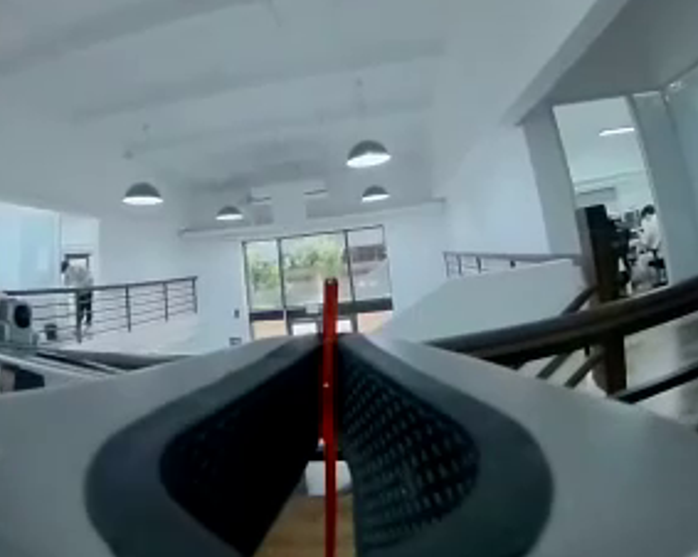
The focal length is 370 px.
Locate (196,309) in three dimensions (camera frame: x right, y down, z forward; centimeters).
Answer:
(-291.7, 68.5, 710.0)

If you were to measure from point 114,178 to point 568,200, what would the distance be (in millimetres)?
6652

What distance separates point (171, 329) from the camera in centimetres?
676.5

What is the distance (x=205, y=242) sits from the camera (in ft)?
22.976

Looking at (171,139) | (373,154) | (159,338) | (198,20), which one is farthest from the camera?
(159,338)

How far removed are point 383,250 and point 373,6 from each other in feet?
14.482

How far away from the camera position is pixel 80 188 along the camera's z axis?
17.156 feet

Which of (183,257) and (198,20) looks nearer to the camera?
(198,20)

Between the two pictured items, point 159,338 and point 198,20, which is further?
point 159,338

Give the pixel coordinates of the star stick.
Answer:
[331,486]

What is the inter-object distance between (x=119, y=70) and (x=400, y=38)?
3373 mm

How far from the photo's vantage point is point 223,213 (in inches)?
254.91

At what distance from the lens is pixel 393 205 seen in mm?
6507

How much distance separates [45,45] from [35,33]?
25.0cm

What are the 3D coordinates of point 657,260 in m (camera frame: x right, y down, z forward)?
(3.998, 0.014, 4.187)

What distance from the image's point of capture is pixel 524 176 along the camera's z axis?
128.12 inches

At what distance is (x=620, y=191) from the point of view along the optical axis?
6.299 metres

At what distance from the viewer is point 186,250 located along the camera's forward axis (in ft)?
22.623
